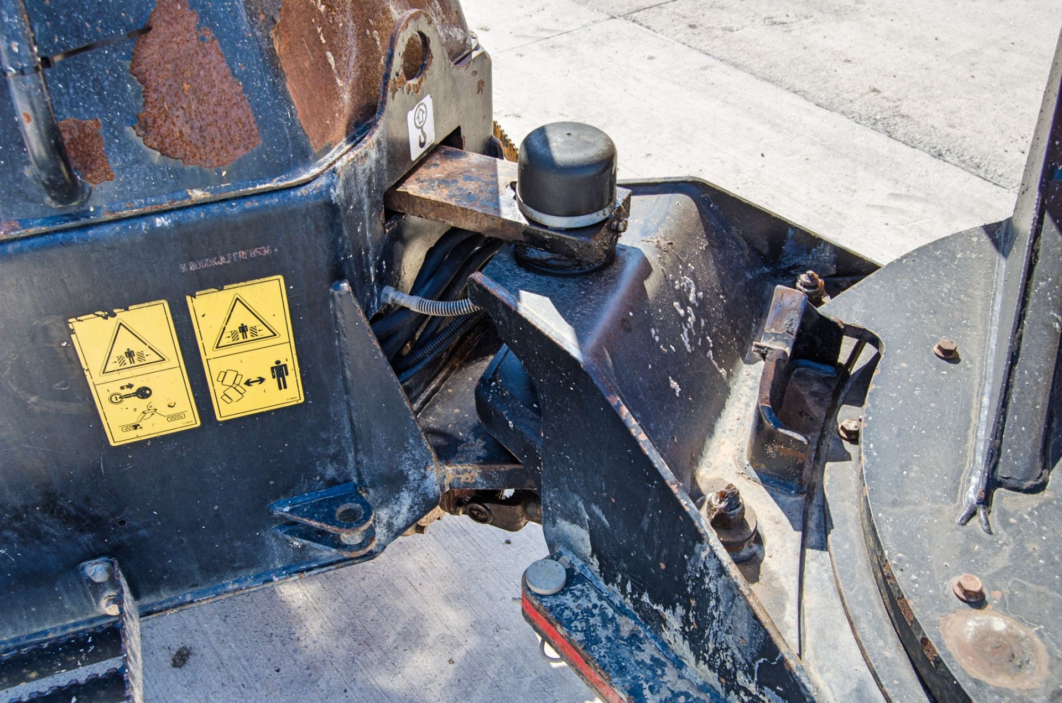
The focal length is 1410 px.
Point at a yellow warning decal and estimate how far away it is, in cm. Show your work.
Location: (135, 371)
Edge pixels: (110, 313), (161, 433)
Size in pixels = sqrt((161 - 110)**2 + (433 - 313)**2) = 130 px
Real size ~ 10.9 cm
Distance = focal length * real size / size in pixels = 1410 * 10.9 / 130 = 118.2 cm
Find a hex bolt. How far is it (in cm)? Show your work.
Location: (732, 521)
Edge pixels: (717, 484), (749, 558)
Size in pixels = sqrt((749 - 717)**2 + (558 - 484)**2) = 81 px
Real size ~ 7.2 cm
Distance = focal length * real size / size in pixels = 1410 * 7.2 / 81 = 125.3 cm
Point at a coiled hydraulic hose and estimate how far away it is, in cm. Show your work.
Location: (428, 304)
Edge pixels: (380, 295), (478, 309)
Size in pixels = sqrt((478 - 380)**2 + (309 - 295)**2) = 99 px
Real size ~ 9.0 cm
Distance = focal length * real size / size in pixels = 1410 * 9.0 / 99 = 128.2 cm
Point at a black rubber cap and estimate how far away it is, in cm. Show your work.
Location: (566, 170)
Edge pixels: (516, 172), (615, 168)
Size in pixels = sqrt((615 - 516)**2 + (172 - 168)**2) = 99 px
Real size ~ 8.6 cm
Distance = focal length * real size / size in pixels = 1410 * 8.6 / 99 = 122.5 cm
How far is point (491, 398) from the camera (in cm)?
133.6
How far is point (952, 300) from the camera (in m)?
1.38
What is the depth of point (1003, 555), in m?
1.16
